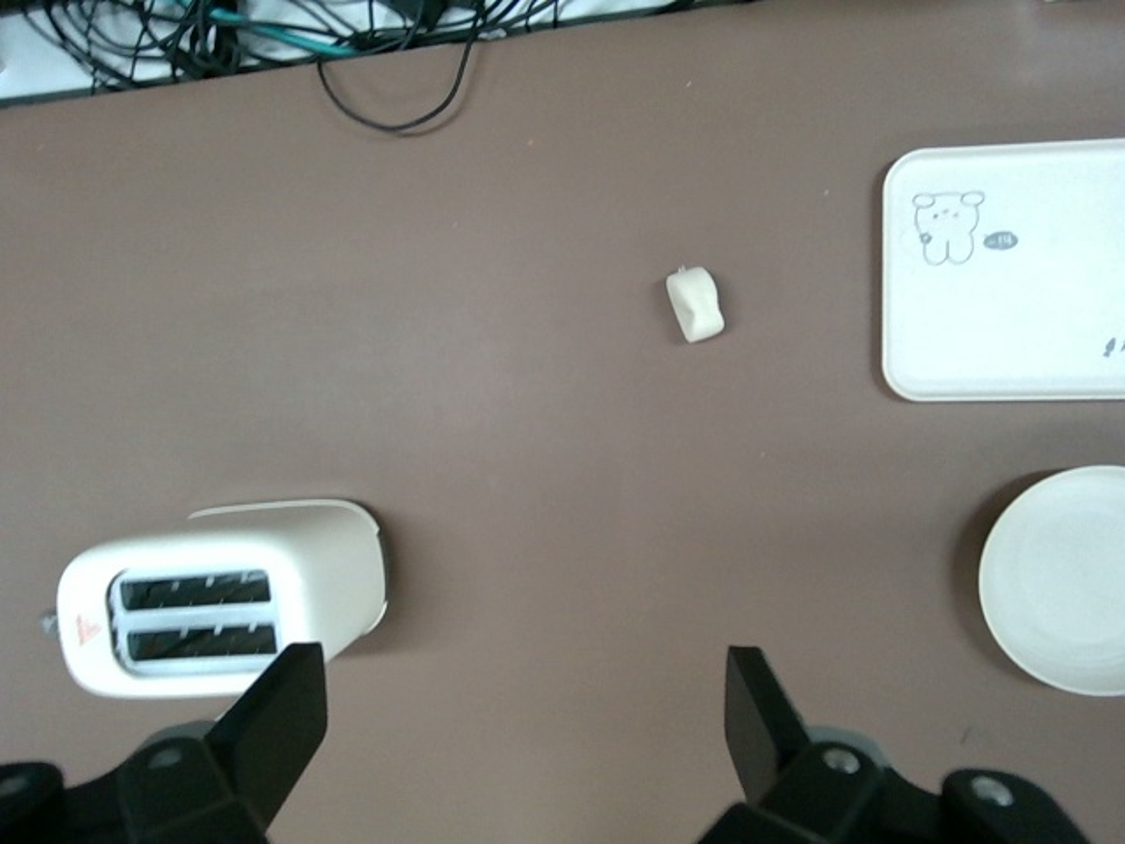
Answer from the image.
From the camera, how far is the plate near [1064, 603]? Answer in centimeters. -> It's about 60.0 cm away.
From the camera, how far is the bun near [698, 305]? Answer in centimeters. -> It's about 60.9 cm away.
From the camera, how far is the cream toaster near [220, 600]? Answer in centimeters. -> It's about 56.2 cm away.
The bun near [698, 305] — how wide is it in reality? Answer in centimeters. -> Just about 4.0 cm.
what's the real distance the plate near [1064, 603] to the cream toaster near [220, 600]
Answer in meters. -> Around 0.731 m.
